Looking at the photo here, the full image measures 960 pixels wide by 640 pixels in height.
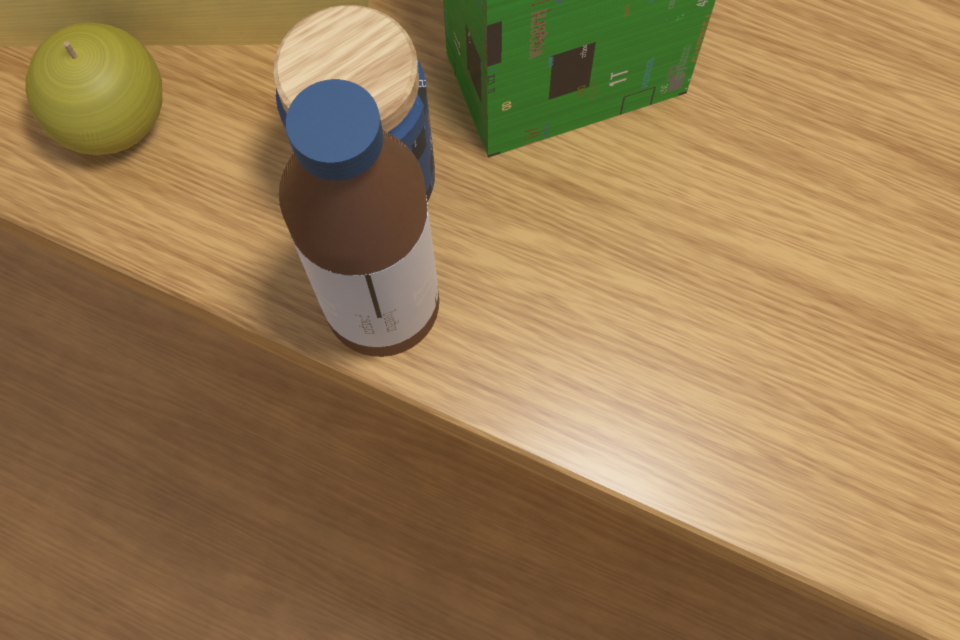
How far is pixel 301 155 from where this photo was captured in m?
0.36

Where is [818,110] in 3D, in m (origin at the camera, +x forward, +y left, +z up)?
(0.551, -0.165, 0.102)

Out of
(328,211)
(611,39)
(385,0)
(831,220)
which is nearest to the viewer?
(328,211)

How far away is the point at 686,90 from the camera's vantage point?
55.1 centimetres

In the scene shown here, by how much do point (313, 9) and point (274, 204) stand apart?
9.5 cm

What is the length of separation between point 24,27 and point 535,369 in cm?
30.0

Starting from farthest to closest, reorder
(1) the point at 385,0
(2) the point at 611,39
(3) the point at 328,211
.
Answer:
(1) the point at 385,0 → (2) the point at 611,39 → (3) the point at 328,211

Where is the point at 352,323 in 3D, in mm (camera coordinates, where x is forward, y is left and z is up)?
(471, 53, -1)

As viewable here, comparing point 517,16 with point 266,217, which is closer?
point 517,16

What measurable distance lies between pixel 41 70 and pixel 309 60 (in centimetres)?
14.1

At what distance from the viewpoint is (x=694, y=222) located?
1.747 ft

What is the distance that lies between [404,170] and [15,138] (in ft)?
0.84

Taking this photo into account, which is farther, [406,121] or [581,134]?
[581,134]

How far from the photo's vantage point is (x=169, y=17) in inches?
21.43

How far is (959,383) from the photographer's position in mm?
506

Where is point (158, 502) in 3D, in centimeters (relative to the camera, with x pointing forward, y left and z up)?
(131.8, 37.4, -21.2)

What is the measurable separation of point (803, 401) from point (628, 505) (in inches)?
3.58

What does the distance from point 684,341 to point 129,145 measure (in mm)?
273

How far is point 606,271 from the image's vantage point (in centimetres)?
52.5

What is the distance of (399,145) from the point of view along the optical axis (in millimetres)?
401

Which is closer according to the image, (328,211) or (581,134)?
(328,211)

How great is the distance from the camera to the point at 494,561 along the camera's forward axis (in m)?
1.29

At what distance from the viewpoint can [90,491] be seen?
4.341 feet
